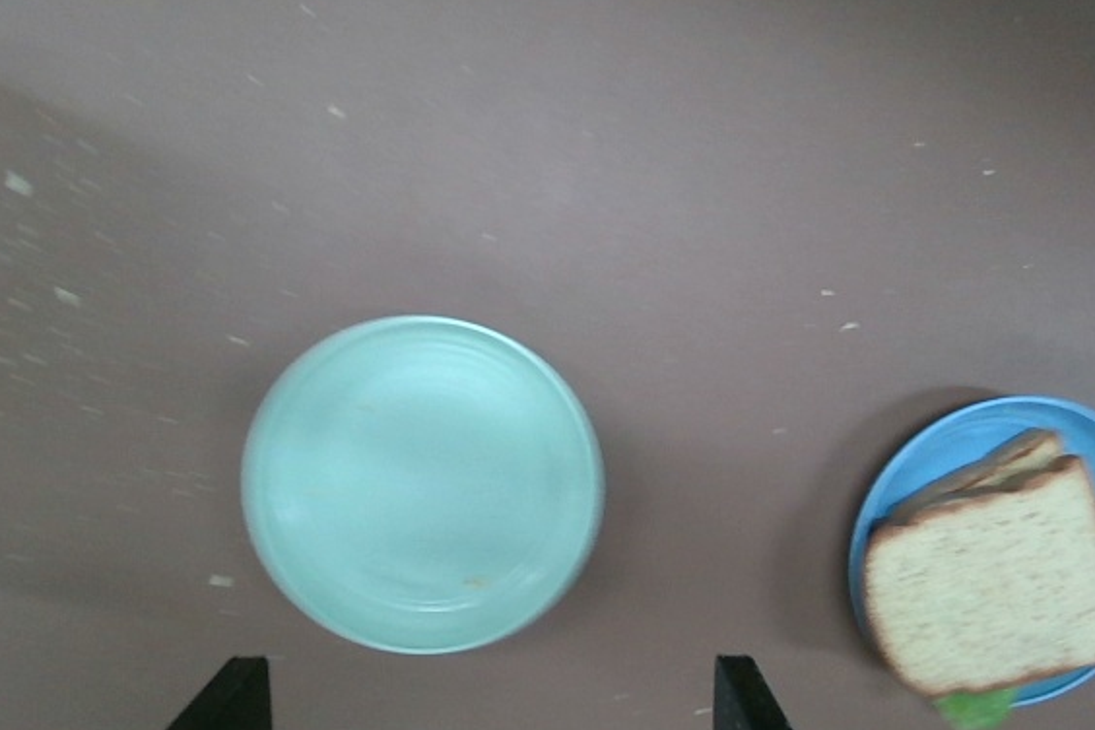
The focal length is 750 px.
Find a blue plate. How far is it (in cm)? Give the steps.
Position in the image: (426, 476)
Edge pixels: (243, 485), (602, 485)
Apparent span = 602 - 243 = 359 px
Physical span ≈ 20.5 cm
Depth = focal length · physical span / apparent span = 750 · 20.5 / 359 = 42.8 cm
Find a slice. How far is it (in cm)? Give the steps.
Position in the image: (1004, 587)
Edge pixels: (962, 494), (1029, 680)
Apparent span = √((1029 - 962)² + (680 - 494)²) = 198 px
Physical span ≈ 11.1 cm
Depth = focal length · physical span / apparent span = 750 · 11.1 / 198 = 42.0 cm
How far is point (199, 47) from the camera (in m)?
0.41
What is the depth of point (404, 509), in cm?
44.9
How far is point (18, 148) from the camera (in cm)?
41.2
